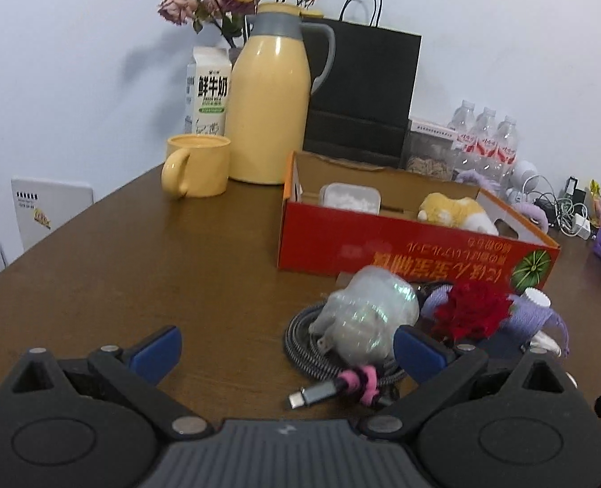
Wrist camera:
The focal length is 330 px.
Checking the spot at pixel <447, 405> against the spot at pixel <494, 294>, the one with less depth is the spot at pixel <447, 405>.
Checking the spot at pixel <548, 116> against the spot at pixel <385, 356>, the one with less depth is the spot at pixel <385, 356>.
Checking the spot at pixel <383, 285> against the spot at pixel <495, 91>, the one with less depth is the spot at pixel <383, 285>.
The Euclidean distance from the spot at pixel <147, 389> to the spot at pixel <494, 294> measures 22.9 centimeters.
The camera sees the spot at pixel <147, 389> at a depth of 6.9 centimeters.
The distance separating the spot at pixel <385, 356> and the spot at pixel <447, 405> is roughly 12.9 centimeters.
